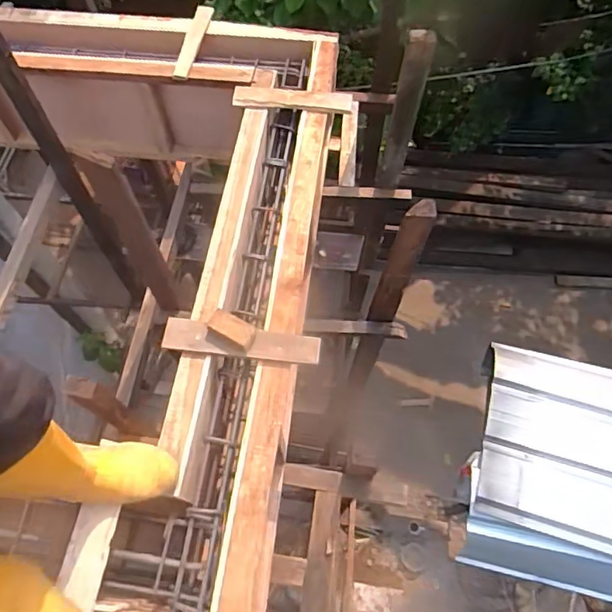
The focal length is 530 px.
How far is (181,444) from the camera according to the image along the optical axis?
1097 mm

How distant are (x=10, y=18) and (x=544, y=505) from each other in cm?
275.3

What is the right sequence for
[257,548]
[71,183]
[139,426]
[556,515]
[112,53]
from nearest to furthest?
[257,548], [139,426], [112,53], [71,183], [556,515]

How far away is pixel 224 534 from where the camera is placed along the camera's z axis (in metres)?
1.040

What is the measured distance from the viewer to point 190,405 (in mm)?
1134

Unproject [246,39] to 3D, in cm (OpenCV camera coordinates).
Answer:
(-19.2, -84.9, 158.2)

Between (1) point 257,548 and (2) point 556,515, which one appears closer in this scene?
(1) point 257,548

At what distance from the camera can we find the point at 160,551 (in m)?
1.069

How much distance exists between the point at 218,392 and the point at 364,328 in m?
0.592

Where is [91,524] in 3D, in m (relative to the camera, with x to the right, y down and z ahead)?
(-0.398, 0.399, 1.005)

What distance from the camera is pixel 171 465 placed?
1.059 meters

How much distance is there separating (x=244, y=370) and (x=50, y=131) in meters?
1.150

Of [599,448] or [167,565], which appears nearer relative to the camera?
[167,565]

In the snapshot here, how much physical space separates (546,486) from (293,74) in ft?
6.433

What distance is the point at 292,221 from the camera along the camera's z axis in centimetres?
131.0

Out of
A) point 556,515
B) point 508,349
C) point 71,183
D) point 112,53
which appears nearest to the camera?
point 112,53

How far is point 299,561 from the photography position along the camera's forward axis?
1363 mm

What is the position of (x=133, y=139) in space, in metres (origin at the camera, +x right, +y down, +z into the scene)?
(-0.610, -0.589, 1.771)

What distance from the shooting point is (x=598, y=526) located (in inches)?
90.44

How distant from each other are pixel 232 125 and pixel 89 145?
0.565 metres

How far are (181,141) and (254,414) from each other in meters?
1.128

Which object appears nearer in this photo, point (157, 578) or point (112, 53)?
point (157, 578)

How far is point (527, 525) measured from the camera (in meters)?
2.336
